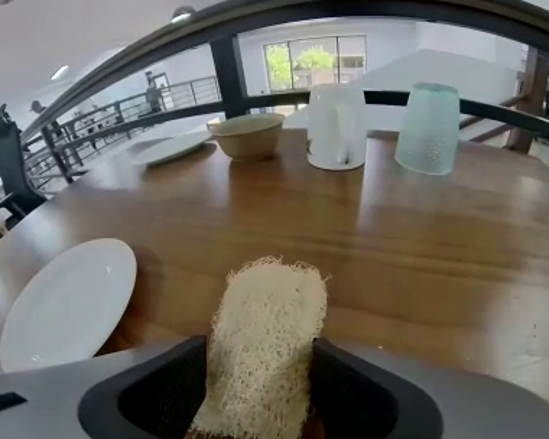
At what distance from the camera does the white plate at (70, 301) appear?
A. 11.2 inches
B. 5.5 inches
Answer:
B
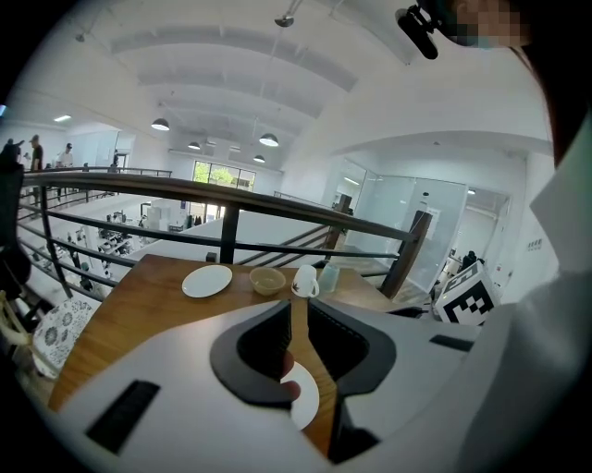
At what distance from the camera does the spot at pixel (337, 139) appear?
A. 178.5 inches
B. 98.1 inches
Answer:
B
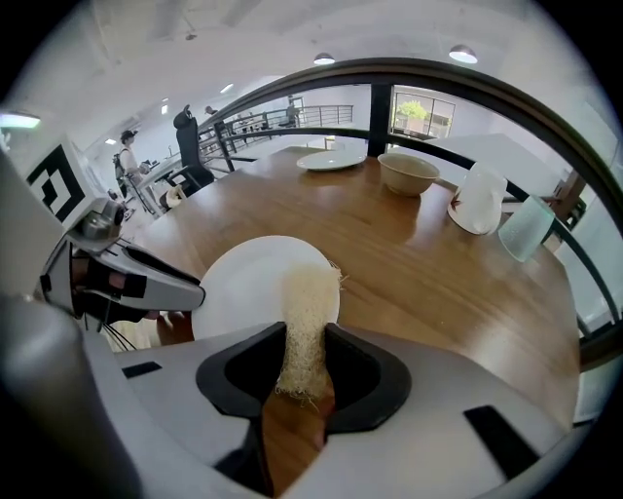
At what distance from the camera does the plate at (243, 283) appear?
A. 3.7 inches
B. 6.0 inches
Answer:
B
